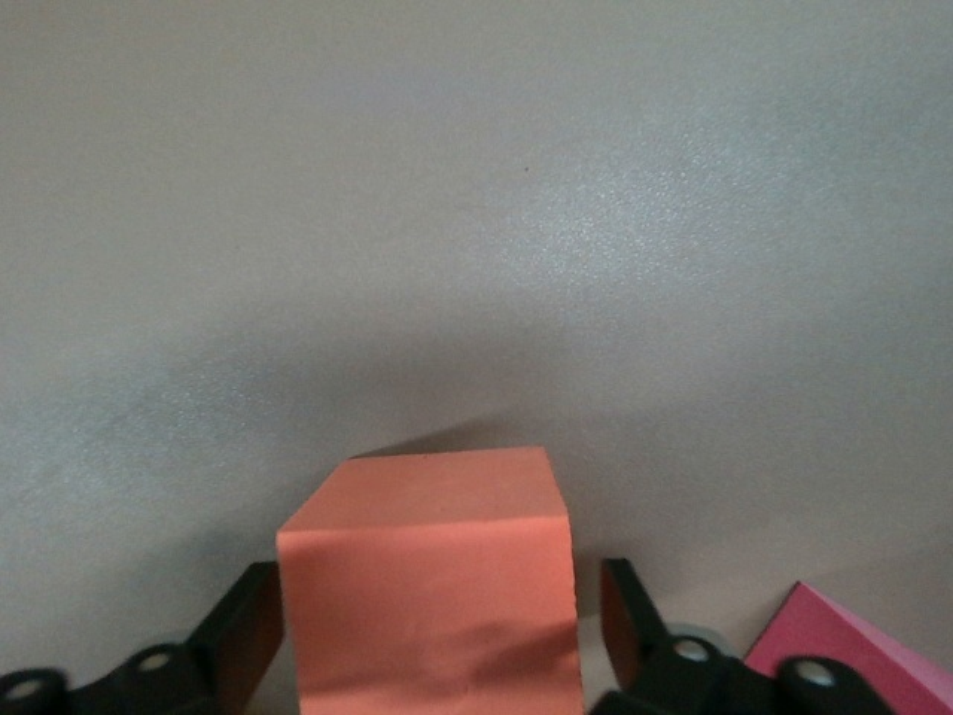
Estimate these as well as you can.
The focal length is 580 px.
The alignment correction needed for the orange block located at [425, 562] in the gripper's own frame is 0.0 inches left and 0.9 inches up.
To aim the arm at the pink block located at [809, 626], jog it 4.3 inches right and 0.8 inches down.
The pink block located at [809, 626] appears at a camera distance of 6.6 inches.
